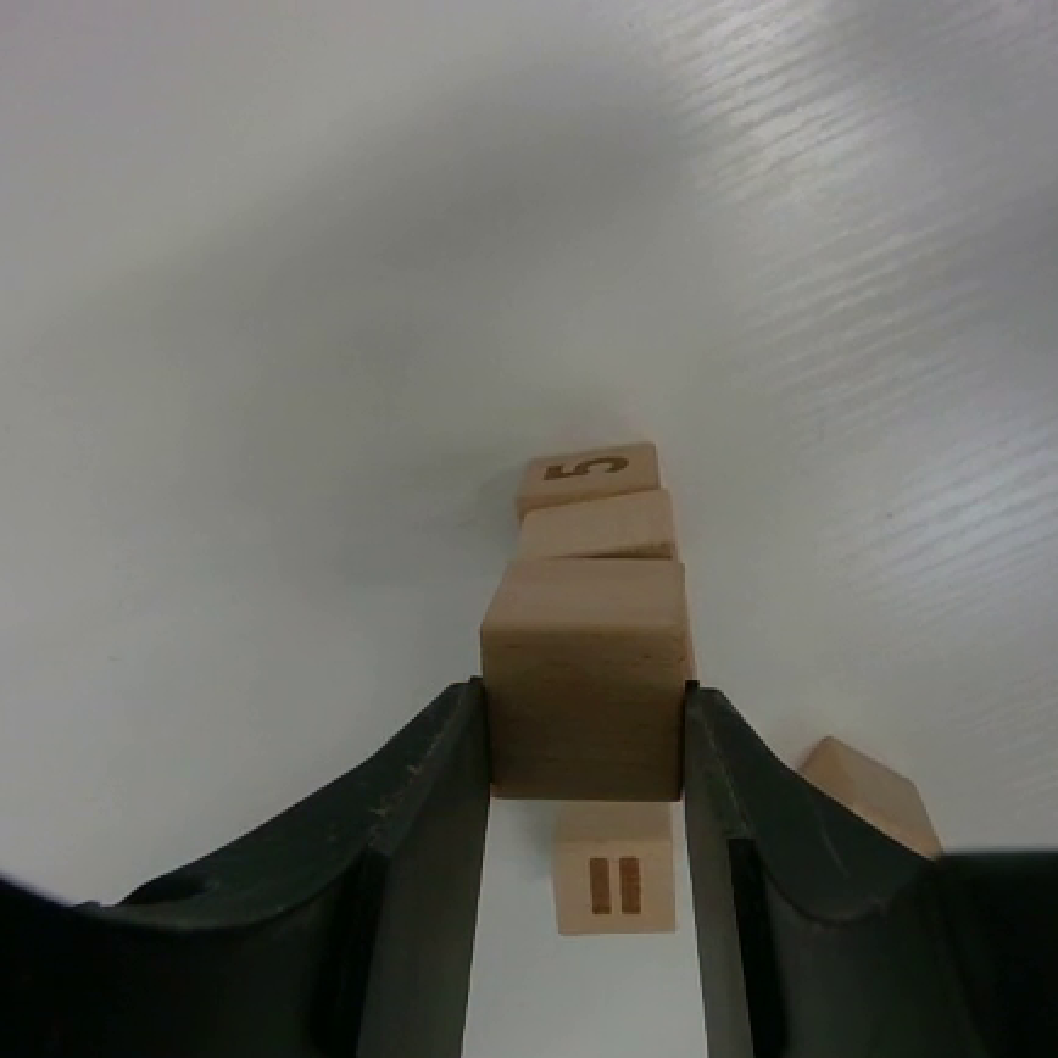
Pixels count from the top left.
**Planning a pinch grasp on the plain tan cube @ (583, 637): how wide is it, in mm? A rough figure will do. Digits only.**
28

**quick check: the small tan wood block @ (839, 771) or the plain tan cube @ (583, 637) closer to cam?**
plain tan cube

